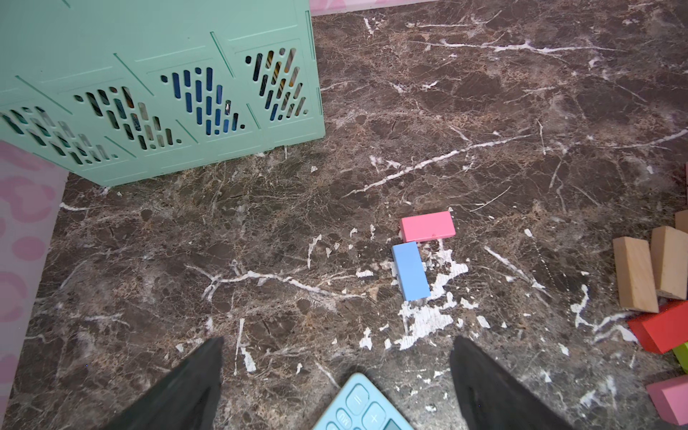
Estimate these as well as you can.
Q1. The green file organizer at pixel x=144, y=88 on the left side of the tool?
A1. Yes

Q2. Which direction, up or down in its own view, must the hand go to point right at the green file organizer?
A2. Up

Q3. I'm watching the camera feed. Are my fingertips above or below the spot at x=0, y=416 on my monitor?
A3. Above

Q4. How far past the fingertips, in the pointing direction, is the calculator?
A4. Around 7 cm

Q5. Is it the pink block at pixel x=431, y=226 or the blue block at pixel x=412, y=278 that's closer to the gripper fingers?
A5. The blue block

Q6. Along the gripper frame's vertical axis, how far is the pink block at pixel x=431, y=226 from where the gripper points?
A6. Down by 6 cm

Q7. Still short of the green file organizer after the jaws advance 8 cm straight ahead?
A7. Yes

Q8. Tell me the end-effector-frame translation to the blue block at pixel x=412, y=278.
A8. Right by 9 cm, down by 10 cm and forward by 15 cm

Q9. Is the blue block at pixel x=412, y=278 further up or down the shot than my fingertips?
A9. Up

